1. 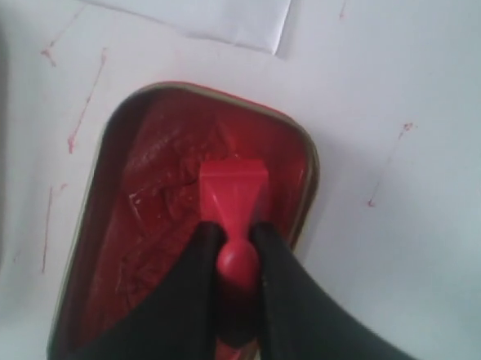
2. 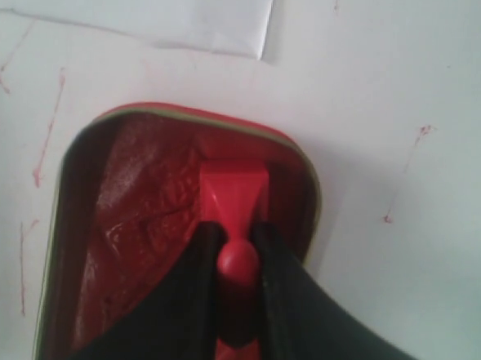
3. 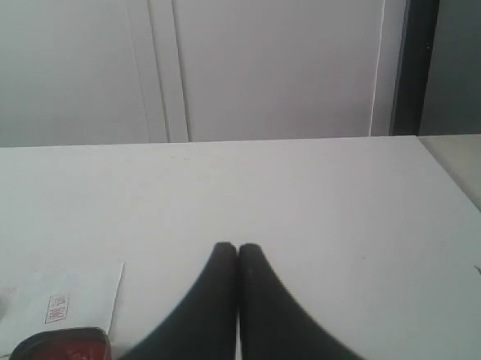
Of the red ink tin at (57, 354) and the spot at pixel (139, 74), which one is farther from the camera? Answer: Comparing the red ink tin at (57, 354) and the spot at pixel (139, 74), the more distant object is the spot at pixel (139, 74).
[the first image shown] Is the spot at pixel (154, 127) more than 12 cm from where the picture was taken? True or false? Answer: true
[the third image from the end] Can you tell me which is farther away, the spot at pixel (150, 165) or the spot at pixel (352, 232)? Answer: Of the pair the spot at pixel (150, 165) and the spot at pixel (352, 232), the one farther out is the spot at pixel (352, 232).
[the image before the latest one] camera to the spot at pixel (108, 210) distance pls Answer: The distance between the camera and the spot at pixel (108, 210) comes out to 14.0 cm.
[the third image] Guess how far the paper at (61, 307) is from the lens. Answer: The depth at the paper at (61, 307) is 42.2 cm.
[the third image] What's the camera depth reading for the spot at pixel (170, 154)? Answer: The spot at pixel (170, 154) is at a depth of 71.1 cm.
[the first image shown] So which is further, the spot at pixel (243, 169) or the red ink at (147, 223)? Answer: As for the spot at pixel (243, 169) and the red ink at (147, 223), the farther away is the red ink at (147, 223).
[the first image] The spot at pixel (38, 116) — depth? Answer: The camera sees the spot at pixel (38, 116) at a depth of 15.5 cm.
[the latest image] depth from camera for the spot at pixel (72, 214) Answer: The camera sees the spot at pixel (72, 214) at a depth of 56.4 cm.
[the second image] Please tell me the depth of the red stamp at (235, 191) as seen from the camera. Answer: Along the camera's viewing axis, the red stamp at (235, 191) is 11.5 cm out.
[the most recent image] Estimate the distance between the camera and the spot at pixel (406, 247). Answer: The estimated depth of the spot at pixel (406, 247) from the camera is 46.5 cm.
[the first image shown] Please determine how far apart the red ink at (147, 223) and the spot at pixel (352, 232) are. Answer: The spot at pixel (352, 232) lies at a distance from the red ink at (147, 223) of about 9.3 cm.
